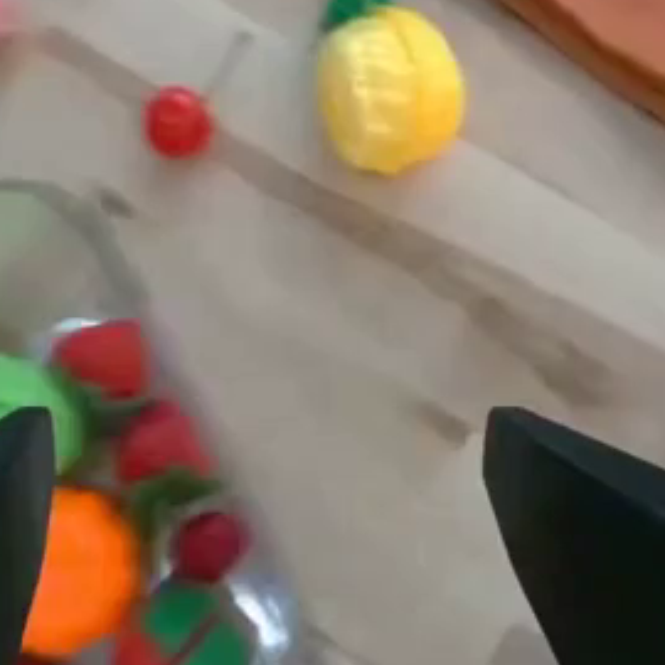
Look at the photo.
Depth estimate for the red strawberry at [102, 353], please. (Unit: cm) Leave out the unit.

26.8

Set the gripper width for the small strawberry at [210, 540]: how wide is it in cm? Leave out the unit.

2.4

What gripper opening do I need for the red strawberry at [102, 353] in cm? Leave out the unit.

3.1

